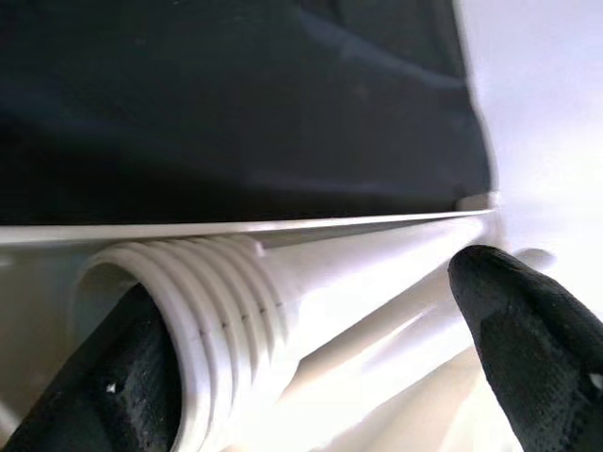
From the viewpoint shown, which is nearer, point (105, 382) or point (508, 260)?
point (105, 382)

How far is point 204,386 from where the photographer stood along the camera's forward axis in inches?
2.65

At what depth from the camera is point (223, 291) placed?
0.243ft

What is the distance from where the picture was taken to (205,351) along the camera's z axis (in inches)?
2.69

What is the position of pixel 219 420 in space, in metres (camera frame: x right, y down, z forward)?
(-0.016, 0.038, 0.073)

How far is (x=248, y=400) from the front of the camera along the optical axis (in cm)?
7.8

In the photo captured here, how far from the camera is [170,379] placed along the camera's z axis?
69 mm

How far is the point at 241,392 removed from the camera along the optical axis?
7.6 centimetres

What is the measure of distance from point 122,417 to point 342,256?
8.0 cm

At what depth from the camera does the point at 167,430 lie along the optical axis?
0.069 m

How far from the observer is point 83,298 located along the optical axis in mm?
81

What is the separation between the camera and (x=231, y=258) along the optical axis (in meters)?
0.084

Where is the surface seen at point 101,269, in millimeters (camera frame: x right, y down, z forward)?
(-42, 10, 78)

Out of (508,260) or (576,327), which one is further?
(508,260)

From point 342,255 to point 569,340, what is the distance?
71 millimetres

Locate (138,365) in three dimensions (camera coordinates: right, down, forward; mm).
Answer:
(-27, 24, 62)

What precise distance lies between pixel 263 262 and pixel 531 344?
0.187 ft

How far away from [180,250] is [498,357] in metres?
0.070
